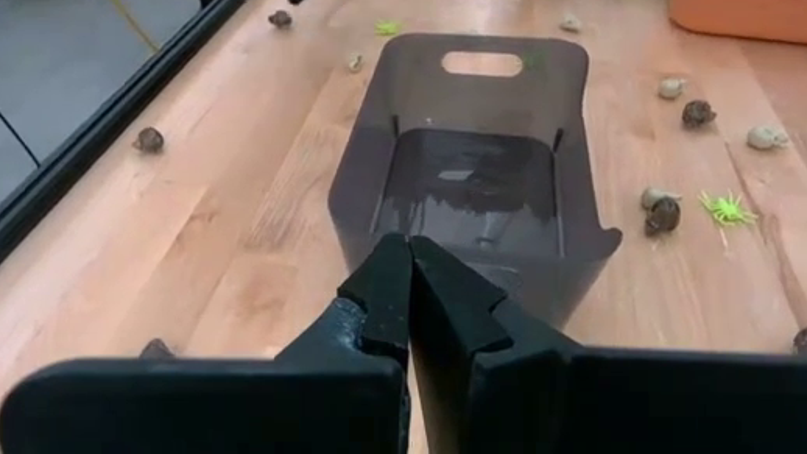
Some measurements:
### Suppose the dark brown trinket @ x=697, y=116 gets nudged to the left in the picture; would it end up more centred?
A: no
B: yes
B

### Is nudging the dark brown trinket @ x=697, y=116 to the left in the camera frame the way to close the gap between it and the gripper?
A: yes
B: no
A

